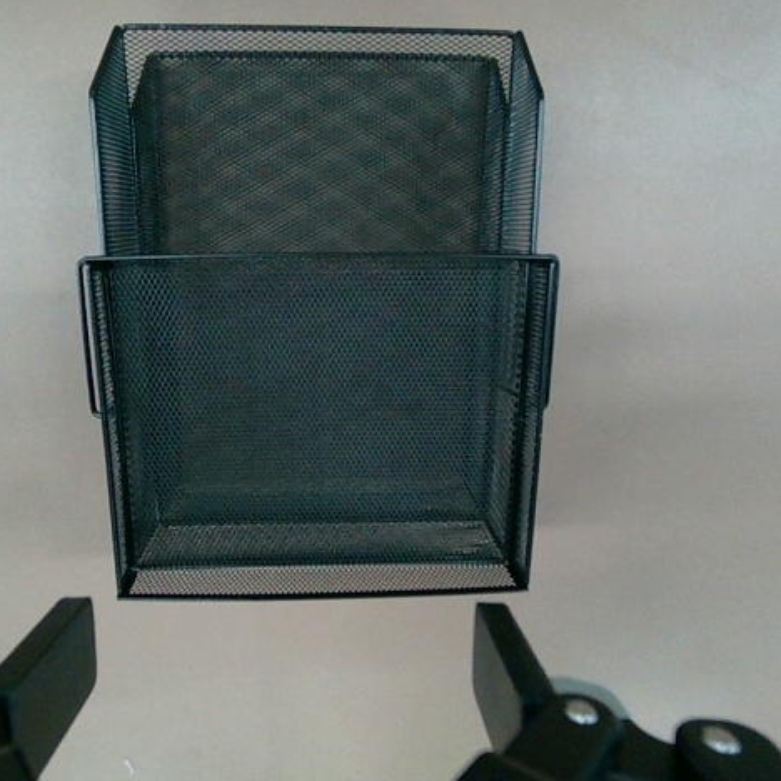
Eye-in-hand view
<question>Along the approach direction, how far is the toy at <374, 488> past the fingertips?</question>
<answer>I'd need a view that shows the toy, and this one doesn't.</answer>
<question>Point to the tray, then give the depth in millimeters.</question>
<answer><314, 556>, 409 millimetres</answer>
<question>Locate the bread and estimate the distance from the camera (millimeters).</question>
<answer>I can't see the bread here.</answer>
